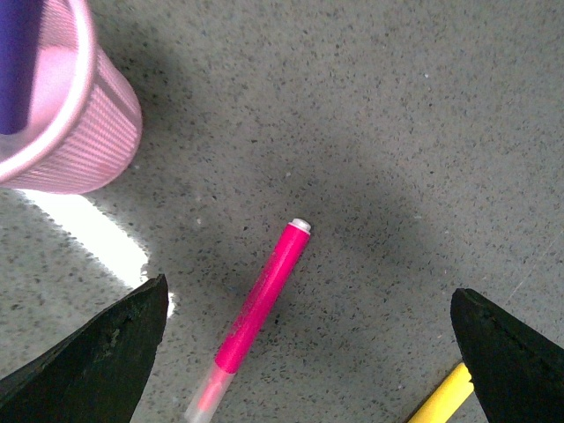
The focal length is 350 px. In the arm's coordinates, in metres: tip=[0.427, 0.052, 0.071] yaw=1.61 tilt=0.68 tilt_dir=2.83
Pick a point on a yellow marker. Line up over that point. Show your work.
Yellow marker: at (456, 387)
Going straight down, the gripper lands at: (243, 273)
Error right in the picture ≈ 0.143 m
Error up in the picture ≈ -0.075 m
Picture right, in the arm's axes = (cos(yaw), sin(yaw)) = (cos(1.61), sin(1.61)) = (-0.039, 0.999)
Picture up, in the arm's axes = (-sin(yaw), cos(yaw)) = (-0.999, -0.039)
Move = error right × picture right + error up × picture up = 0.143 × (-0.039, 0.999) + (-0.075) × (-0.999, -0.039) = (0.069, 0.146) m
Goal = tip + move = (0.427, 0.052) + (0.069, 0.146) = (0.496, 0.198) m
Length of the move = √(0.069² + 0.146²) = 0.161 m
Lined up to begin with (within 0.02 m)? 0.161 ≥ 0.02, so no
